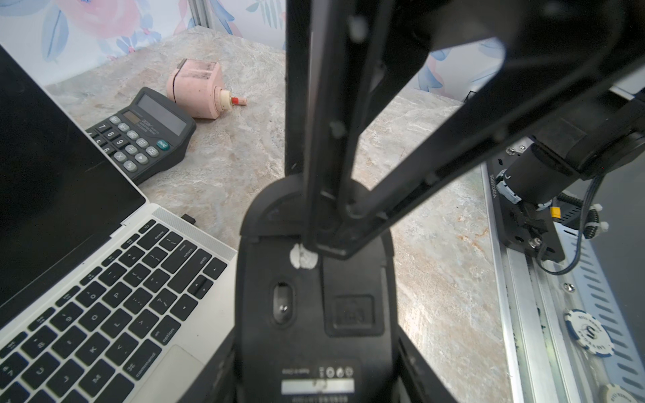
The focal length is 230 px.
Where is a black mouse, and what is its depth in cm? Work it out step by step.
Pixel: (314, 314)
Opposite edges: (237, 289), (395, 289)
Span in the image = 395 − 237 = 158 px
Actual span ≈ 5.1 cm
Depth = focal length × actual span / span in the image = 230 × 5.1 / 158 = 7.4 cm
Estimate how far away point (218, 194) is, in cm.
28.2
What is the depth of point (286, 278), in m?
0.07
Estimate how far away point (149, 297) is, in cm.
19.9
